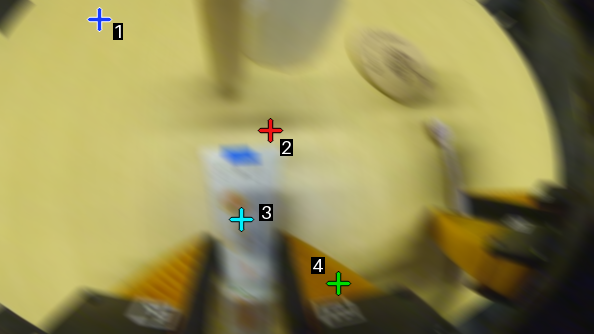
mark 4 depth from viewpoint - 9.8 cm.
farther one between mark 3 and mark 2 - Mark 2.
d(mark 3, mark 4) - 6.2 cm.
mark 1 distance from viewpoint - 15.2 cm.
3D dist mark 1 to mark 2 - 27.2 cm.
